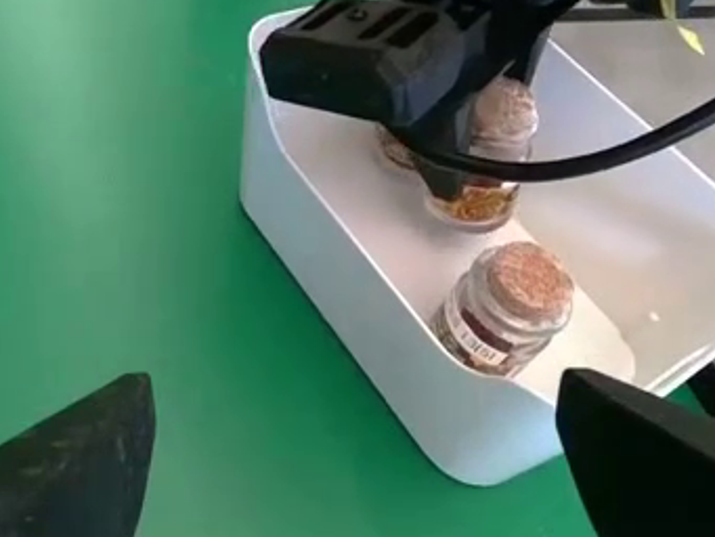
Query: Need depth of the spot at [527, 30] from the camera. Report lengths in mm. Use a full sentence.
Result: The distance between the lens and the spot at [527, 30] is 278 millimeters.
Query: Do you think the spot at [550, 126] or the spot at [342, 531] is closer to the camera? Use a full sentence.
Result: Looking at the spot at [550, 126] and the spot at [342, 531], the camera sits closer to the spot at [342, 531].
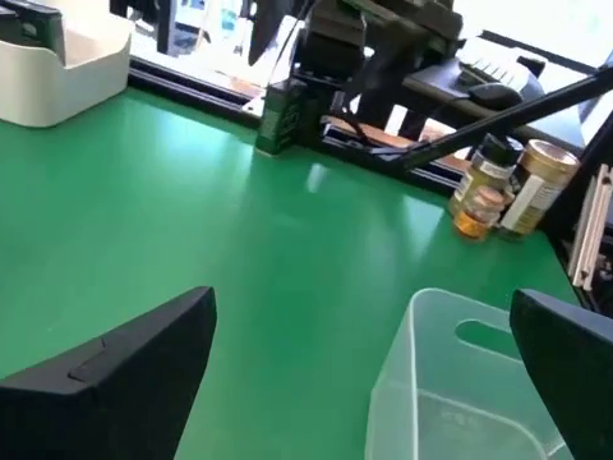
Query: Need depth of the spot at [326, 427] from the camera. Report lengths in mm. Use a full sentence.
Result: The distance between the lens and the spot at [326, 427] is 246 millimeters.
Query: Do you think the spot at [40, 155] or the spot at [517, 377] is closer to the camera? Use a full sentence.
Result: Looking at the spot at [40, 155] and the spot at [517, 377], the camera sits closer to the spot at [517, 377].
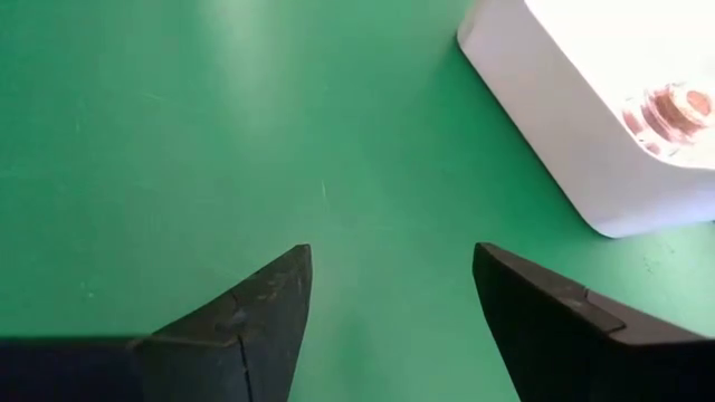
Query: Need depth of the spot at [173, 237] from the camera. Report lengths in mm. Use a full sentence.
Result: The distance between the lens and the spot at [173, 237] is 156 millimeters.
Query: Do you think the spot at [535, 350] or the spot at [104, 176] is closer to the camera? Use a full sentence.
Result: Looking at the spot at [535, 350] and the spot at [104, 176], the camera sits closer to the spot at [535, 350].
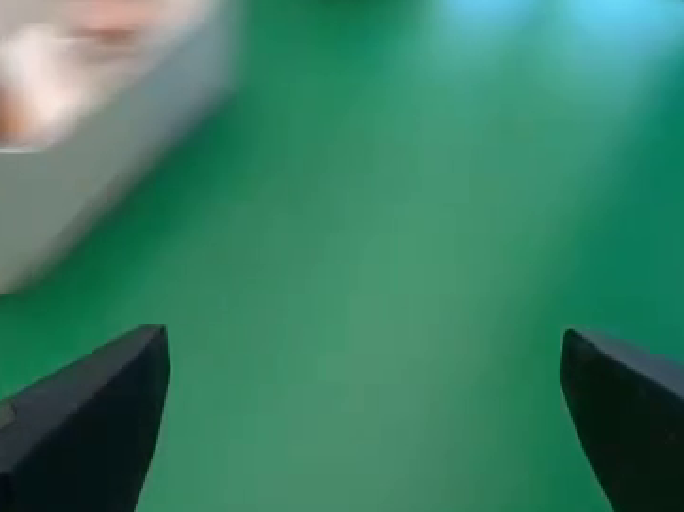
Query: Need depth of the spot at [521, 159] from the camera. Report lengths in mm. Use a full sentence.
Result: The distance between the lens and the spot at [521, 159] is 296 millimeters.
Query: Do you think the spot at [547, 217] or the spot at [618, 10] is closer to the camera? Use a full sentence.
Result: Looking at the spot at [547, 217] and the spot at [618, 10], the camera sits closer to the spot at [547, 217].
